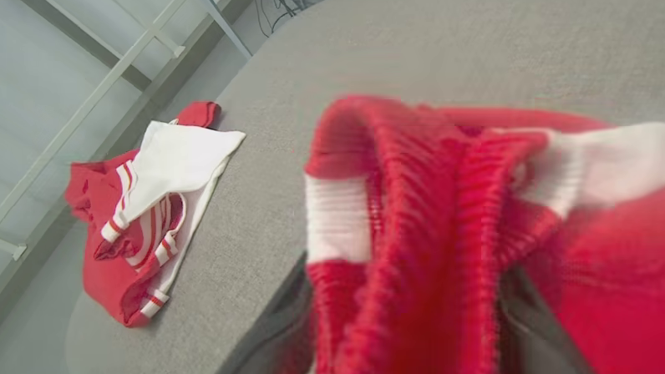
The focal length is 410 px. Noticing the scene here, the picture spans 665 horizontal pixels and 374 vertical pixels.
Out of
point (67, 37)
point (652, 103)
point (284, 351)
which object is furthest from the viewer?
point (67, 37)

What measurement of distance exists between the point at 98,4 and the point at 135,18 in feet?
0.376

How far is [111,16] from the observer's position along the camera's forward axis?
1556 mm

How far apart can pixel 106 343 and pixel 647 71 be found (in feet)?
1.260

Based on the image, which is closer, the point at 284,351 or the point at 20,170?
the point at 284,351

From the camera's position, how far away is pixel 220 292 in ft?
0.842

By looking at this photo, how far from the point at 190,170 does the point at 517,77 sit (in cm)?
25.9

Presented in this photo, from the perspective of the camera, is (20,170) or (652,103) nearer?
(652,103)

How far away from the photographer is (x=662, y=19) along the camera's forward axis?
157mm

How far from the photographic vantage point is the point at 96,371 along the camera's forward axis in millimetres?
324

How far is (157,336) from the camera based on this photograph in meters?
0.283

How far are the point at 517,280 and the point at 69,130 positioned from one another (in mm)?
1761

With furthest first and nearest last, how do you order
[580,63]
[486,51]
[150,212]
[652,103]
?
[150,212] → [486,51] → [580,63] → [652,103]

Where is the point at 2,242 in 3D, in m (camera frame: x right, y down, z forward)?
(-1.083, 0.184, 1.518)

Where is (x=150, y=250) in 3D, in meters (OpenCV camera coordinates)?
(-0.125, 0.045, 0.310)

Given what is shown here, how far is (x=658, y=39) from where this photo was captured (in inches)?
5.99

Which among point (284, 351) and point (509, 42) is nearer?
point (284, 351)

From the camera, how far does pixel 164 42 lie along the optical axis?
161.9cm

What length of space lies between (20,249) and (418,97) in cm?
172.0

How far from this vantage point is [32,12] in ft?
4.817

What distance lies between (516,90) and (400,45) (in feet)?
0.417

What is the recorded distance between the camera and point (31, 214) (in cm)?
154.2

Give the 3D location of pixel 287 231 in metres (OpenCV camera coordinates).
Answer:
(-0.025, 0.025, 0.243)
